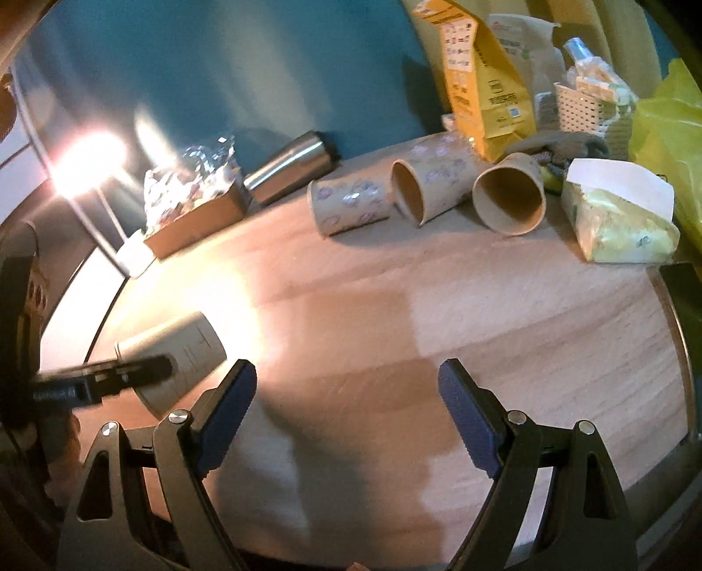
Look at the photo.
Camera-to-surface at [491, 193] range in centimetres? 24.7 cm
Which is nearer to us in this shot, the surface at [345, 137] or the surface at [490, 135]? the surface at [490, 135]
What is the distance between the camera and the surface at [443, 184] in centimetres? 24.7 cm
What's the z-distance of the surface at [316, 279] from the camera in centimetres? 29.2 cm
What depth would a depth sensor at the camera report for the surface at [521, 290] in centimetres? 19.4 cm
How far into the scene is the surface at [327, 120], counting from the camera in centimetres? 46.1 cm
